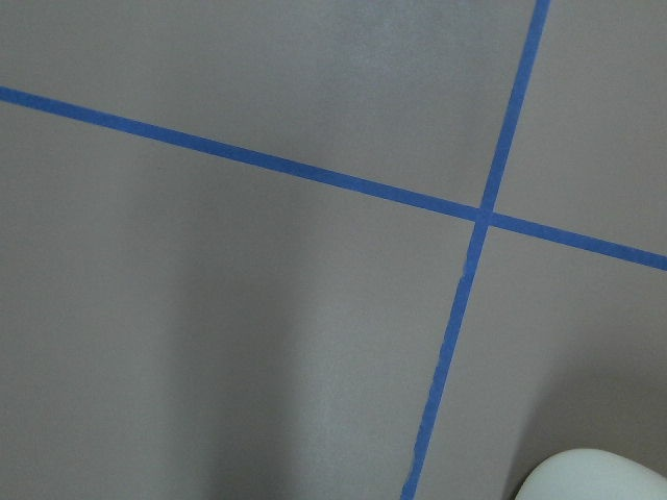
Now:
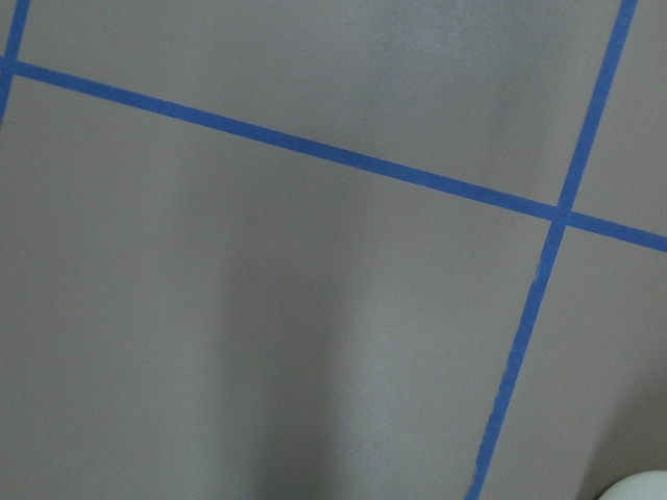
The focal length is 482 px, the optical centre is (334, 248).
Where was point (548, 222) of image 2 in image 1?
[472, 223]
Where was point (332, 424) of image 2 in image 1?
[278, 421]
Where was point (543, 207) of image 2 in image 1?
[467, 209]
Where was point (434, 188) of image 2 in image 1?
[367, 193]
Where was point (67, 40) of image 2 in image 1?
[8, 54]
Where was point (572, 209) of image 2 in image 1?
[493, 211]
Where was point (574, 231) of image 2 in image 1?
[496, 231]
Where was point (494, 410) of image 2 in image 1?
[429, 400]
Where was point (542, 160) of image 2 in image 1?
[465, 166]
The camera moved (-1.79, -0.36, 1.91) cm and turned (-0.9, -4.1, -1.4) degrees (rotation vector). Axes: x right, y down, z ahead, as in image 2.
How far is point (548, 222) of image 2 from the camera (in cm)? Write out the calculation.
In image 1: (472, 223)
Lens distortion: small
With the camera's turn undone = (472, 223) rotated by (0.9, 4.1, 1.4) degrees = (511, 219)
Parallax in x = 511 − 548 = -37 px
Pixels from centre = 511 − 334 = 177 px
Depth = (focal length × move right − pixels from centre × move ahead) ÷ parallax = (482 × (-1.79) − 177 × 1.91) ÷ (-37) = (-862.78 − 338.07) ÷ (-37) = -1200.85 ÷ (-37) = 32.5 cm
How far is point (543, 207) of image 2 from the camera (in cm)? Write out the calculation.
In image 1: (467, 209)
Lens distortion: small
With the camera's turn undone = (467, 209) rotated by (0.9, 4.1, 1.4) degrees = (506, 204)
Parallax in x = 506 − 543 = -37 px
Pixels from centre = 506 − 334 = 172 px
Depth = (focal length × move right − pixels from centre × move ahead) ÷ parallax = (482 × (-1.79) − 172 × 1.91) ÷ (-37) = (-862.78 − 328.52) ÷ (-37) = -1191.3 ÷ (-37) = 32.2 cm
